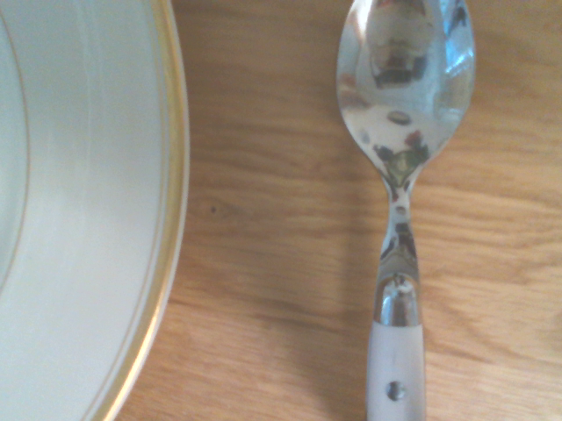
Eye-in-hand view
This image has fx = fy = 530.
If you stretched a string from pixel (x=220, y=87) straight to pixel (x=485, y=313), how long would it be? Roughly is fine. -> About 10 centimetres.
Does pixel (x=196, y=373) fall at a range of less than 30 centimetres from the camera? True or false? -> True.
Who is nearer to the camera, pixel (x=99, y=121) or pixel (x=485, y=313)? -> Pixel (x=99, y=121).
